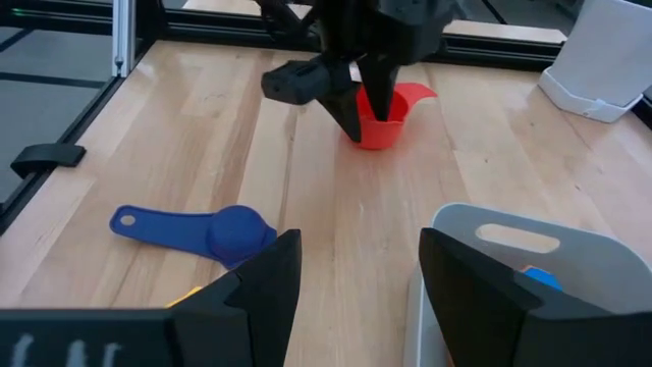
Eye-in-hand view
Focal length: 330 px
Let me know the depth of the red cup. No need to be exact. Say it as you would aloud. -> Three hundred forty-nine millimetres
The red cup, left or right of the fingertips, and how much? No need to be exact. Say it as you would aloud. -> Right by forty-six millimetres
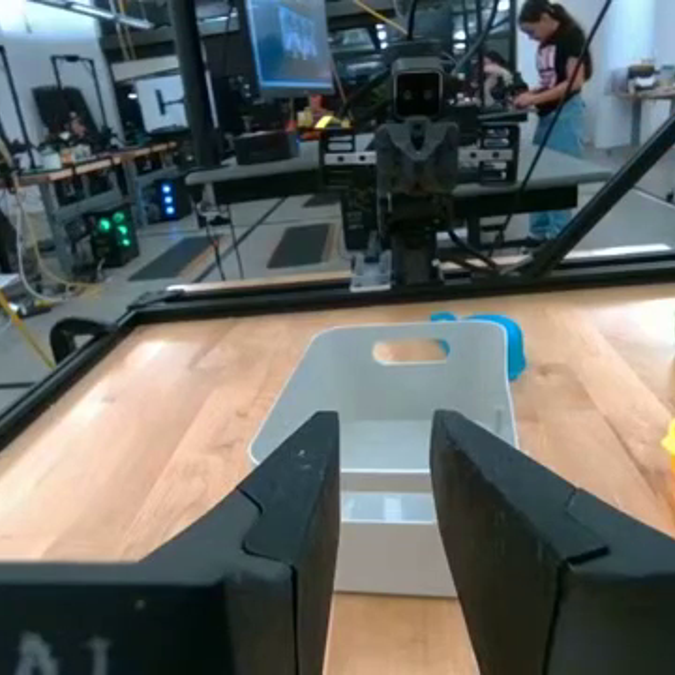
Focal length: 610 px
Let me know the depth of the basket at (387, 396). No need to be exact. Say it as you would aloud. -> Four hundred sixty-seven millimetres
